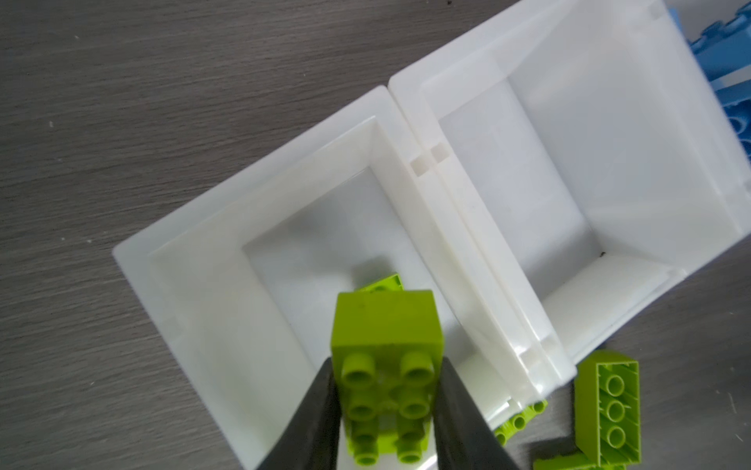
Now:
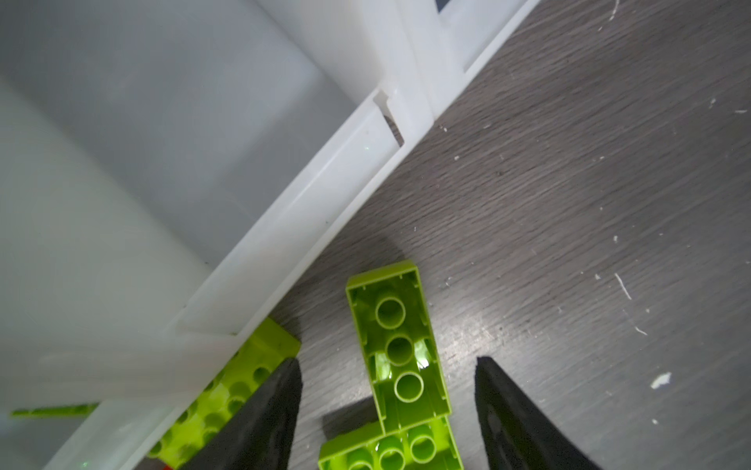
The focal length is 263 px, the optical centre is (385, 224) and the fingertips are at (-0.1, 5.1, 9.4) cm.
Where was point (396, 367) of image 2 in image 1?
[611, 422]
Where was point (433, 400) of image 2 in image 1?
[628, 450]
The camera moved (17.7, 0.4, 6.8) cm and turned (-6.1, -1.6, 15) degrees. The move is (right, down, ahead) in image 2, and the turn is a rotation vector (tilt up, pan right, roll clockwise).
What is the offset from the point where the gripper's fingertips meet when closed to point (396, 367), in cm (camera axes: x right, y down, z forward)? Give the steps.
Same point in image 1: (611, 422)
Lens distortion: small
Without the rotation = (611, 422) rotated by (6.1, 1.6, -15) degrees = (649, 324)
Shift in x = 649 - 396 = 253 px
Pixels from centre = 649 - 385 = 264 px
Depth = (focal length * move right - pixels from centre * move ahead) / shift = (263 * 17.7 - 264 * 6.8) / 253 = (4655.1 - 1795.2) / 253 = 2859.9 / 253 = 11.3 cm
Right of the camera ~ 0.5 cm
Down from the camera ~ 5.8 cm
From the fingertips = (right, down, depth) - fingertips = (0.5, 5.8, 11.3) - (-0.1, 5.1, 9.4) = (0.6, 0.7, 1.9) cm
Between the fingers? maybe
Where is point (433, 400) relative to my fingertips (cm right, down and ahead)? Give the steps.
Same point in image 1: (628, 450)
Lens distortion: small
Without the rotation = (628, 450) rotated by (6.1, 1.6, -15) degrees = (670, 345)
Shift in x = 670 - 433 = 237 px
Pixels from centre = 670 - 385 = 285 px
Depth = (focal length * move right - pixels from centre * move ahead) / shift = (263 * 17.7 - 285 * 6.8) / 237 = (4655.1 - 1938) / 237 = 2717.1 / 237 = 11.5 cm
Right of the camera ~ 2.1 cm
Down from the camera ~ 7.2 cm
From the fingertips = (right, down, depth) - fingertips = (2.1, 7.2, 11.5) - (-0.1, 5.1, 9.4) = (2.2, 2.1, 2.1) cm
Between the fingers? no
